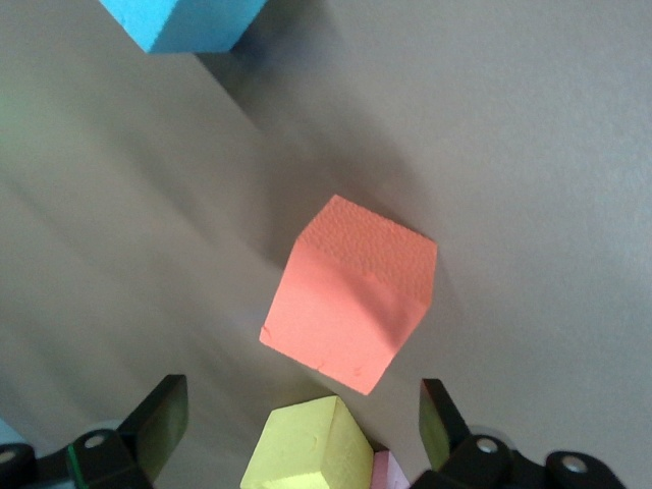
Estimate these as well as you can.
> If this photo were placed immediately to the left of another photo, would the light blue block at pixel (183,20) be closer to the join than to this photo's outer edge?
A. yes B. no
B
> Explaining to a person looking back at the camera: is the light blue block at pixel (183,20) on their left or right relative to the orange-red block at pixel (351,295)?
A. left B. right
B
